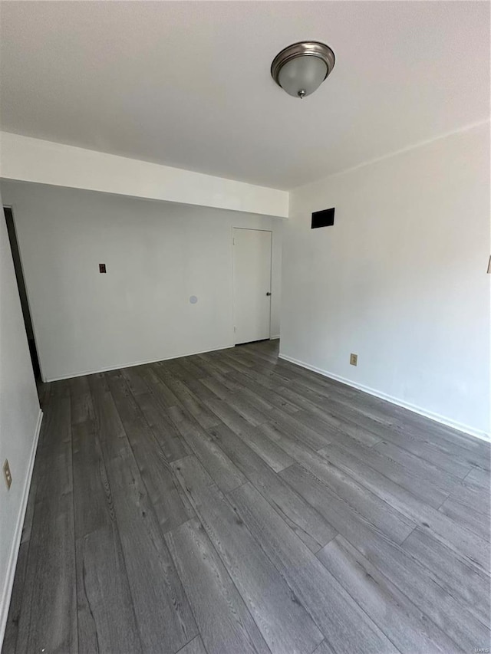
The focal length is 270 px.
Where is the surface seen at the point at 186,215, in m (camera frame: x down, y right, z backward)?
(-1.62, -0.85, -3.91)

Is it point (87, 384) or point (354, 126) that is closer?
point (354, 126)

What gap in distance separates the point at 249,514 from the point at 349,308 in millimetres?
2278

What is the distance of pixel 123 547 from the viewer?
4.42 ft

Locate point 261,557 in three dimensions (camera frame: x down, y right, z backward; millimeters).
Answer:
(1110, 76, -1297)

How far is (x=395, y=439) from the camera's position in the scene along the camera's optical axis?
2.16m

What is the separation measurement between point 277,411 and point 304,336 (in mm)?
1358

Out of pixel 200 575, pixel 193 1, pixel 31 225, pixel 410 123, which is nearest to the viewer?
pixel 193 1

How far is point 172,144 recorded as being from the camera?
7.10 ft

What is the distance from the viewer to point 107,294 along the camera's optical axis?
3535mm

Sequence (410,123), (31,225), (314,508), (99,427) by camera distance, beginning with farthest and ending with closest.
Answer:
(31,225), (99,427), (410,123), (314,508)

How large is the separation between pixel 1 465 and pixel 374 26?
2580 mm

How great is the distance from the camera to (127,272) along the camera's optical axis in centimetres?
362

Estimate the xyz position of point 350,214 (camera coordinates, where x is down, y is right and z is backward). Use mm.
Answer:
(-1206, 1128, -2887)

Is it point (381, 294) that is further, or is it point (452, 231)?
point (381, 294)

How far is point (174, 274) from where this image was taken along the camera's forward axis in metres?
3.96

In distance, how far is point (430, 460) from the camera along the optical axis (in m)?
1.94

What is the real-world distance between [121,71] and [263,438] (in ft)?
8.14

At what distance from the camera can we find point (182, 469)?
6.12ft

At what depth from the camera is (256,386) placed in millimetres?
3170

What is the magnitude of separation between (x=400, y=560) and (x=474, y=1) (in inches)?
93.0

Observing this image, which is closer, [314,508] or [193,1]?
[193,1]

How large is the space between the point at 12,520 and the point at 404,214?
3.43 metres
